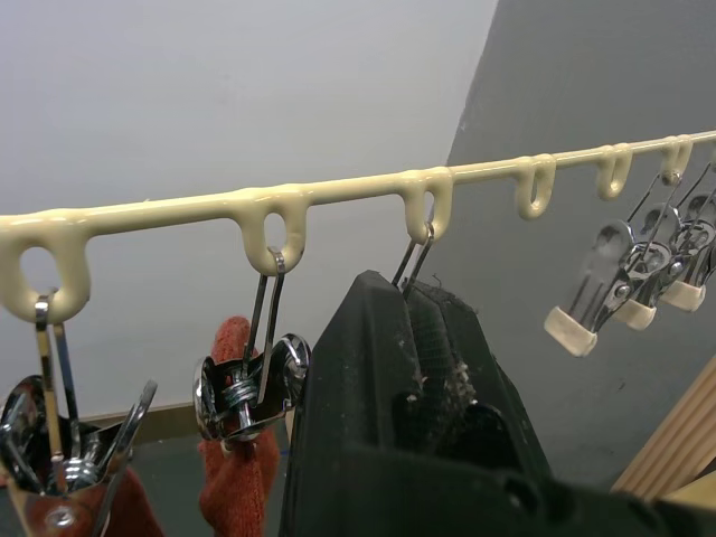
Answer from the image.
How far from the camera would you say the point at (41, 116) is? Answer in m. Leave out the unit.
0.580

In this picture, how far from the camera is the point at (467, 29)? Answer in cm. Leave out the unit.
75.1

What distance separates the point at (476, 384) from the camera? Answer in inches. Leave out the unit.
2.6

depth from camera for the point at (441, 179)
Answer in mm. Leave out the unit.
109

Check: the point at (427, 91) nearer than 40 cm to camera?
No

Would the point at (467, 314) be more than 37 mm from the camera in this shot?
Yes

